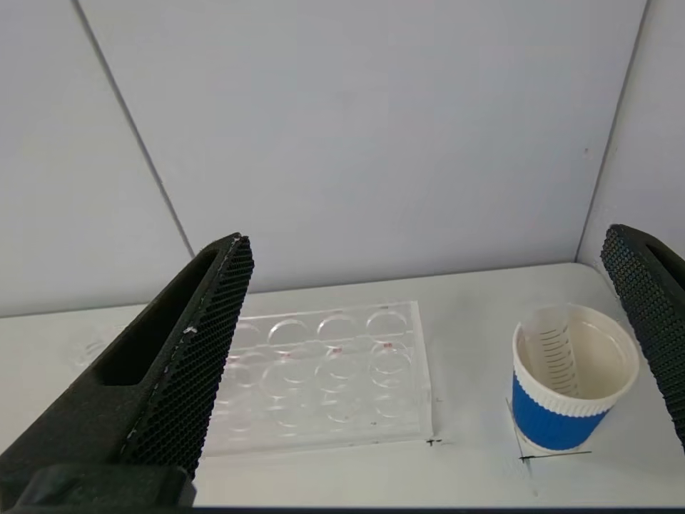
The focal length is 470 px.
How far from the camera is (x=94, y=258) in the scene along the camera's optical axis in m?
0.47

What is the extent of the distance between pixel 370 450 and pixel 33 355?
33.7 centimetres

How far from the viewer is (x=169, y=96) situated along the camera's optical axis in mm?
366

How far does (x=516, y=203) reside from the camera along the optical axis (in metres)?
0.43

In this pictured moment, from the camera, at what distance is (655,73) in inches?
12.70

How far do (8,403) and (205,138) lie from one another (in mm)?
287

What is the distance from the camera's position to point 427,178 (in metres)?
0.42

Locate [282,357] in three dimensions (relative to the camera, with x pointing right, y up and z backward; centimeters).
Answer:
(-4.9, -8.4, -39.5)

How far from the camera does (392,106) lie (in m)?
0.37

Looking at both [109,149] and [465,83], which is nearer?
[465,83]

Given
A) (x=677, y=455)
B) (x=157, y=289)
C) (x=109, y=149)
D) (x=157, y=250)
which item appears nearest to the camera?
(x=677, y=455)

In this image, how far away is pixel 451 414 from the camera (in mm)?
357

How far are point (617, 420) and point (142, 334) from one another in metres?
0.36

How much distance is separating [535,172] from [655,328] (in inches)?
13.85

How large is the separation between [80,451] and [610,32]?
40.8 cm

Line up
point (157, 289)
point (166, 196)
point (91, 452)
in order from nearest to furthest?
point (91, 452), point (166, 196), point (157, 289)

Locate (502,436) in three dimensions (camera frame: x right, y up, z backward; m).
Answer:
(0.121, -0.135, -0.337)

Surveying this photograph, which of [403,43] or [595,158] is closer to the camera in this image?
[403,43]

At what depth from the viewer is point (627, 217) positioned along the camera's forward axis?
0.38 metres

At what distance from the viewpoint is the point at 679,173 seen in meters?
0.31

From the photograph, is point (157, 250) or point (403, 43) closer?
point (403, 43)

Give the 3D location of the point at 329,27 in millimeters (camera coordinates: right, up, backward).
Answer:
(-9, 162, -332)

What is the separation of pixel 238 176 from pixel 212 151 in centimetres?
3.0
